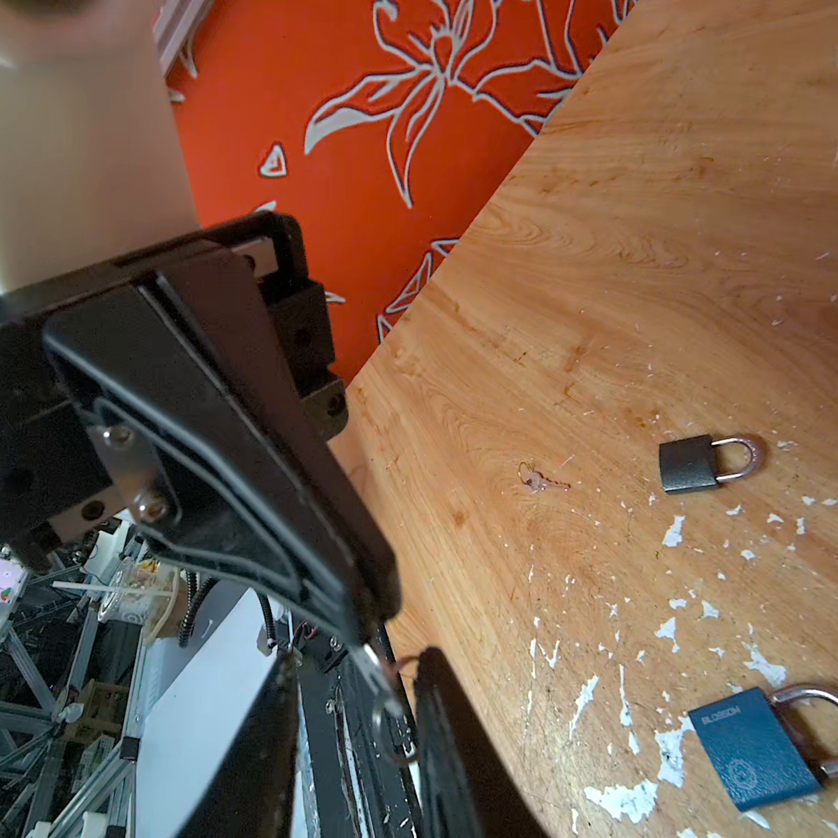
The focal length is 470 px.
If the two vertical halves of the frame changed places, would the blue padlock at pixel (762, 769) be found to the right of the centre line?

no

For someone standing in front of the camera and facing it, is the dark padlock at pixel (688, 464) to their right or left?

left

